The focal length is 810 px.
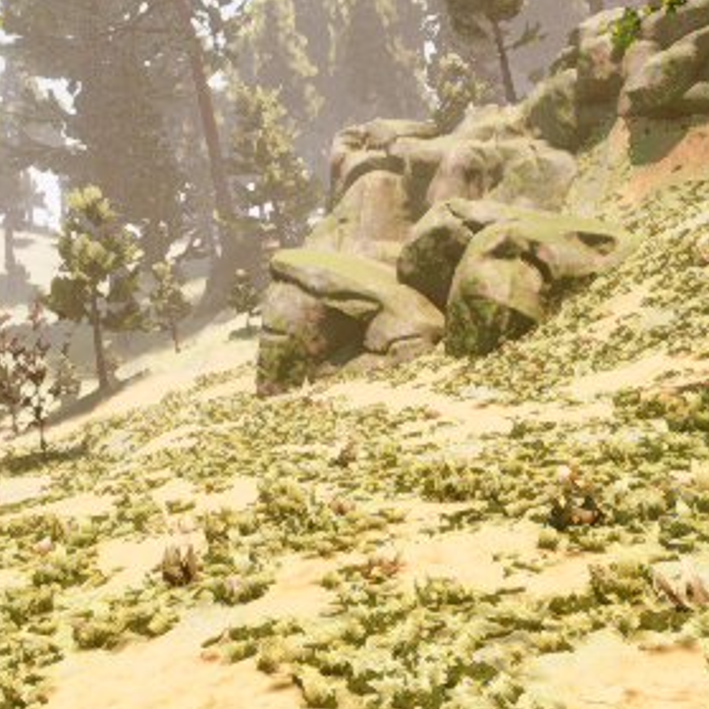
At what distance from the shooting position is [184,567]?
32.8ft

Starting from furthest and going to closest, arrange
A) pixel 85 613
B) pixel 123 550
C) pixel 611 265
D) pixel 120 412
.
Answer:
pixel 120 412 → pixel 611 265 → pixel 123 550 → pixel 85 613

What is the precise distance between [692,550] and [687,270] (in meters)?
14.5

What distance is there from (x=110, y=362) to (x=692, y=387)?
171 ft

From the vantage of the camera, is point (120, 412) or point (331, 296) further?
point (120, 412)

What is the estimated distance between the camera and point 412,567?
8883 millimetres

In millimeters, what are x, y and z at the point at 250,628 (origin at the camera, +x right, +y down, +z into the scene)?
(-1011, 2470, 7869)

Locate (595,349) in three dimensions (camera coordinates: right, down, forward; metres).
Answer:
(5.33, -0.26, 19.38)

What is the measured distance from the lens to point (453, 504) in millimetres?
11068

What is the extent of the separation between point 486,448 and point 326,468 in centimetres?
289

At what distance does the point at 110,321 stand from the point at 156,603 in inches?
1557

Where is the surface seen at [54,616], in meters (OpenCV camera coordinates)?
(-3.33, 2.82, 9.08)

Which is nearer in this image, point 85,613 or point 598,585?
point 598,585

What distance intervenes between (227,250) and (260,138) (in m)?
14.0

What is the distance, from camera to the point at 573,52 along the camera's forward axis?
112 feet

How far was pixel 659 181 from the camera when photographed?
29.2m

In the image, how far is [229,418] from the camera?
25129 mm

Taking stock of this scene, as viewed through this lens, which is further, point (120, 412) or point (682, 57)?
point (120, 412)

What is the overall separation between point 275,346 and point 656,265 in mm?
12450

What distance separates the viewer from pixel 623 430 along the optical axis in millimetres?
13000

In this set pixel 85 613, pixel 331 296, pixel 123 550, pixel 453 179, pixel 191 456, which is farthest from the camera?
pixel 453 179

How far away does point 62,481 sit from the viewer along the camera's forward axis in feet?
79.5

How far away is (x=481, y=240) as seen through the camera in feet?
82.3
